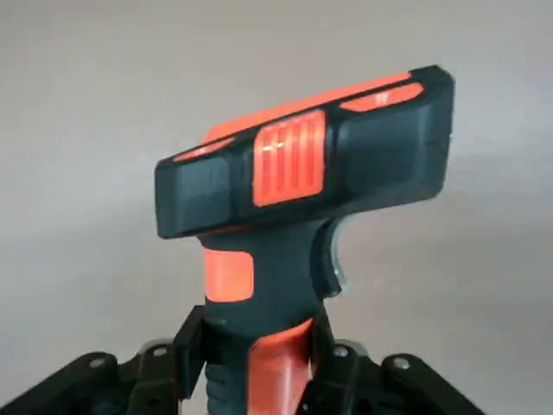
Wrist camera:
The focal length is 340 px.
Query: Which is further into the scene, the scanner @ x=302, y=156 or the spot at x=498, y=331? Use a full sentence.
Result: Of the scanner @ x=302, y=156 and the spot at x=498, y=331, the more distant from the viewpoint is the spot at x=498, y=331.
Query: How far from the scanner @ x=302, y=156 is the spot at x=414, y=35 (inches)? Use a full sentence.
Result: The vector from the spot at x=414, y=35 to the scanner @ x=302, y=156 has a length of 15.2 in.
Query: Distance of the spot at x=540, y=59 from the lens (inches)? Use a full sentence.
Result: The spot at x=540, y=59 has a depth from the camera of 15.2 in.
Query: Of the spot at x=56, y=320 and the spot at x=414, y=35, is the latter farther from the camera? Answer yes or no.
Result: No
Query: What distance separates the spot at x=45, y=126 from the camera (inches)? Use a full sentence.
Result: Relative to the camera, the spot at x=45, y=126 sits at a depth of 17.1 in.
